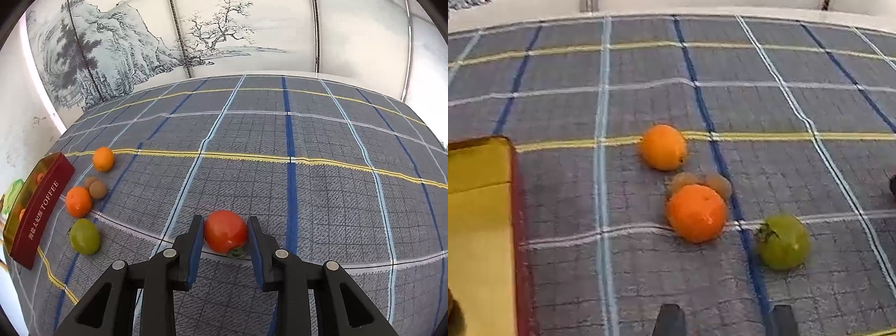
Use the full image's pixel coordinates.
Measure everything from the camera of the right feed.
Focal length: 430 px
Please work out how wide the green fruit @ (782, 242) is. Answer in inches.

1.4 in

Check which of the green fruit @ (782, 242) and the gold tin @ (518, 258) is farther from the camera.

the green fruit

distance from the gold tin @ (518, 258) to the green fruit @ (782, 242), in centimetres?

16.4 cm

